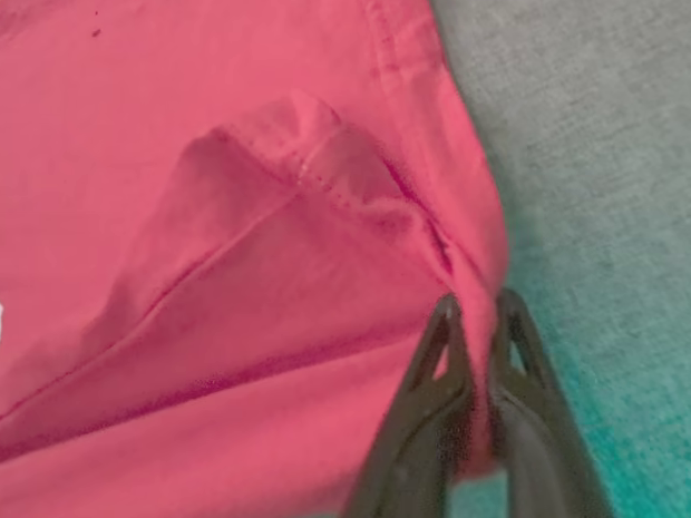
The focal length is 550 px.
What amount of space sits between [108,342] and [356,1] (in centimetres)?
10.9

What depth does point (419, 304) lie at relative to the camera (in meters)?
0.12

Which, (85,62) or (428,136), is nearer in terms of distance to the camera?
(428,136)

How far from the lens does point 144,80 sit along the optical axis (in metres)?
0.19

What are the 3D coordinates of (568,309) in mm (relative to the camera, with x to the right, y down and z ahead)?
(45, 10, 106)

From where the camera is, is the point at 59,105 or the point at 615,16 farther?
the point at 59,105

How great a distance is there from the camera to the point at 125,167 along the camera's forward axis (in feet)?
0.58

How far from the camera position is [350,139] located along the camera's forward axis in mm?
127

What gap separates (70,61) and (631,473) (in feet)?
0.73

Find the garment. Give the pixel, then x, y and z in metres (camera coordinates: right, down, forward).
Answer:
(91, 187), at (-0.072, -0.021, 0.181)

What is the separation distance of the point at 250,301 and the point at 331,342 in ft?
0.07

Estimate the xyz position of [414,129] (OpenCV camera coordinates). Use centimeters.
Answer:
(1.6, -3.0, 12.9)

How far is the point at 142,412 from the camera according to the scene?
0.14 meters

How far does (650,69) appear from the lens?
0.368 feet

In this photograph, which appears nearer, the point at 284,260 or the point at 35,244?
the point at 284,260

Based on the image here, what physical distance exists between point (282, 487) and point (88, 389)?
0.06m

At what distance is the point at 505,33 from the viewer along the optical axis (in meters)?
0.13

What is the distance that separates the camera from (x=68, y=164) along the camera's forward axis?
0.19 m
